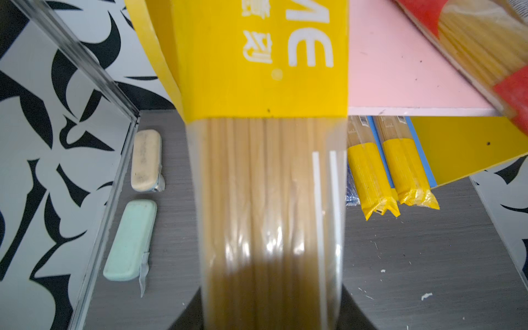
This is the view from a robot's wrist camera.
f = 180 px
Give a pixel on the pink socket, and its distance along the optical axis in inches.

I can't see the pink socket here.

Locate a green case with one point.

column 129, row 240

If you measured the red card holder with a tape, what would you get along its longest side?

I don't see any red card holder in this image.

